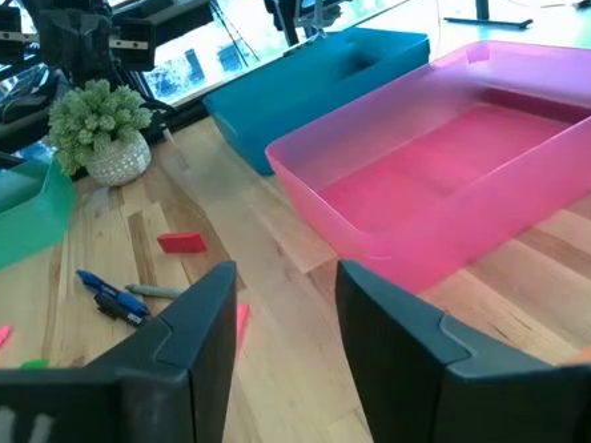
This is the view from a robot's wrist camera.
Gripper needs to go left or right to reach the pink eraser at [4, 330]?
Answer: Left
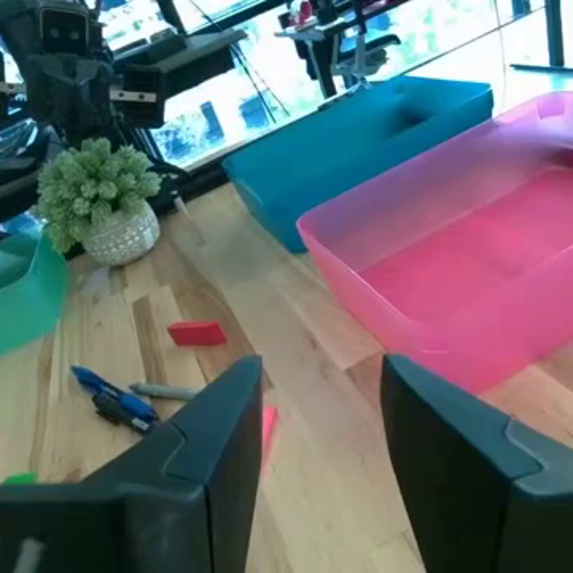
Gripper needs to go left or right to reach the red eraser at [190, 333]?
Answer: Left
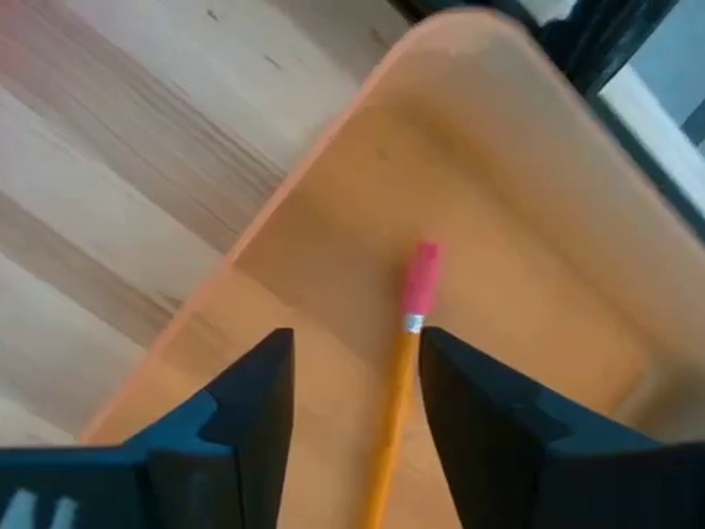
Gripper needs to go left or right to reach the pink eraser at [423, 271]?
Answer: Right
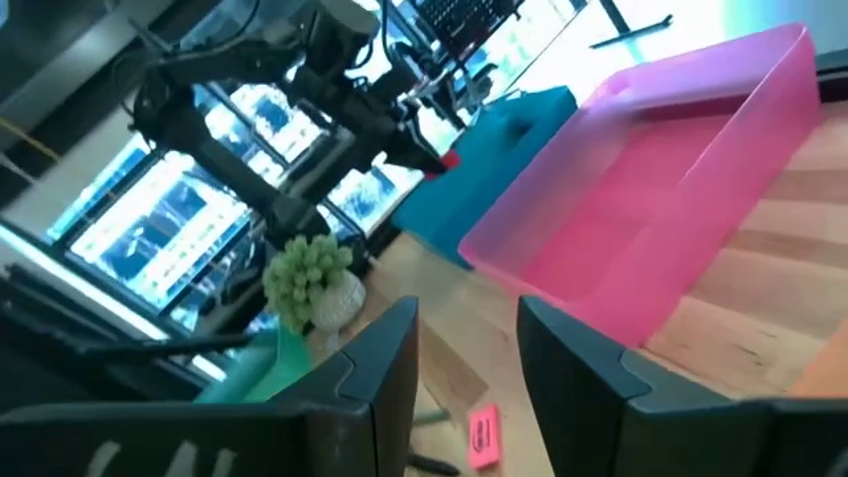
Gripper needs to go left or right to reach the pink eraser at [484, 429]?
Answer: Right
